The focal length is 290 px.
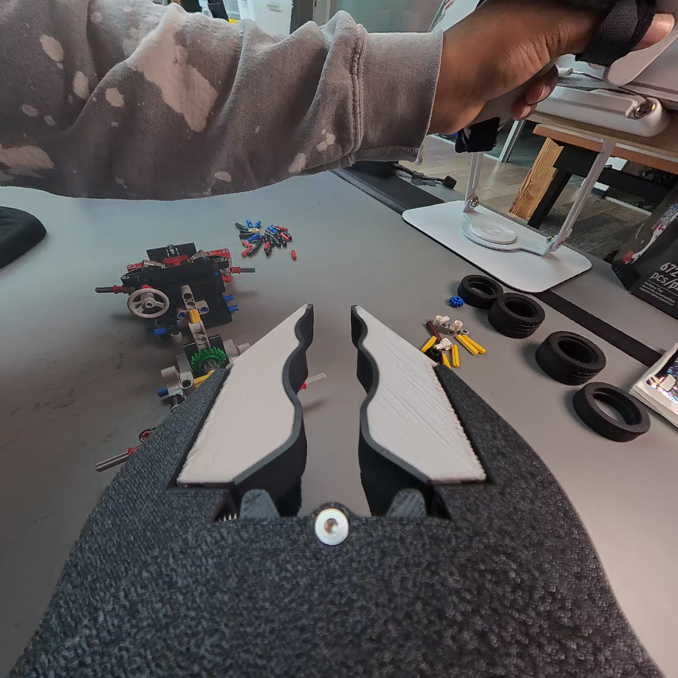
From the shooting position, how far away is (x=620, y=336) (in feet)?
0.972

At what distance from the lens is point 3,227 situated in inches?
11.35

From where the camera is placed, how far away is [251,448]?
6.9cm

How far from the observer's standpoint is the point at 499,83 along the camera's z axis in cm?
20.5

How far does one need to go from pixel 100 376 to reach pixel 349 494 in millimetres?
190

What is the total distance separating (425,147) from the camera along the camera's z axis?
3.616 meters

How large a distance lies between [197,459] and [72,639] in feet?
0.098

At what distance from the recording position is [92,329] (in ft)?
0.768

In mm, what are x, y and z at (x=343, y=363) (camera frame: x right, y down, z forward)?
(3, 20, 236)

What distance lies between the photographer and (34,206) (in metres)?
0.362

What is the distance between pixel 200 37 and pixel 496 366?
0.323 meters

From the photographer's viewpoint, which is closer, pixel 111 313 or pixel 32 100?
pixel 32 100

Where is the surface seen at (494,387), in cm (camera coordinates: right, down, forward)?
(12.3, 3.9, 23.5)

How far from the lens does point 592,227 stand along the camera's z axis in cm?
234.4

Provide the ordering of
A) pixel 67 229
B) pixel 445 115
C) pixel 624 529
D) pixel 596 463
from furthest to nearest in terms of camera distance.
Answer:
pixel 67 229 > pixel 445 115 > pixel 596 463 > pixel 624 529

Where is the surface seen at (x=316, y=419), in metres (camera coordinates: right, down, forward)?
(-0.015, 0.055, 0.200)

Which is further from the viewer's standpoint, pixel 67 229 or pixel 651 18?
pixel 67 229

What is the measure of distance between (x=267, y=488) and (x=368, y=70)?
0.262m

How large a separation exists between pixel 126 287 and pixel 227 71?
18.0 cm

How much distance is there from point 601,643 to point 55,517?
214mm

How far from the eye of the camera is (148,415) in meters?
0.189

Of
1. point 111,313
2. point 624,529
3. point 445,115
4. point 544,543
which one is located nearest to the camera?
point 544,543

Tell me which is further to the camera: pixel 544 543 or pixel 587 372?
pixel 587 372
